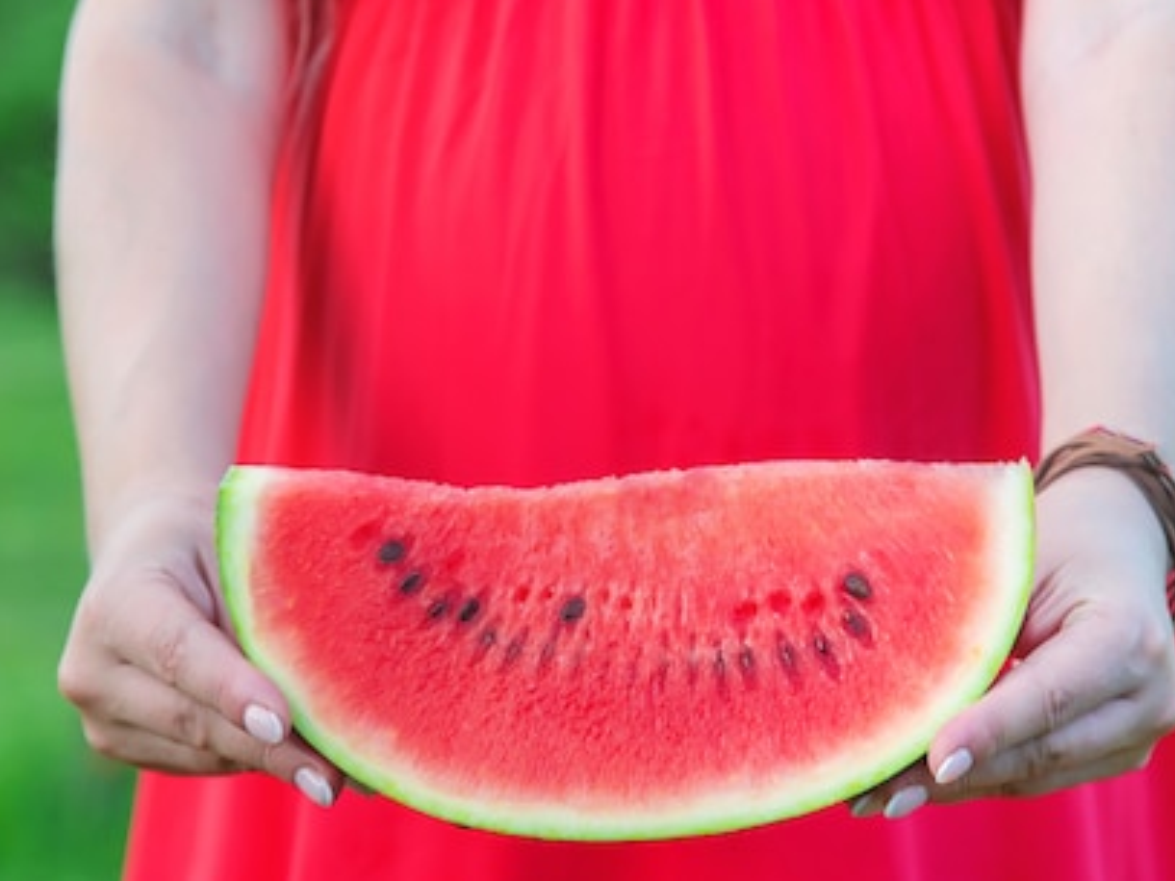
Of the two, the spot at pixel (561, 374) and the spot at pixel (1075, 712), the farther is the spot at pixel (561, 374).
A string stretched from the watermelon slice at pixel (630, 631) to the spot at pixel (561, 374) would measure 11.1 cm.
The watermelon slice has a depth from the camera of 111.5 cm.
Looking through the camera, the spot at pixel (460, 388) is about 119.2 cm away.
The spot at pixel (1075, 712) and the spot at pixel (460, 388) sit about 29.3 cm from each other.
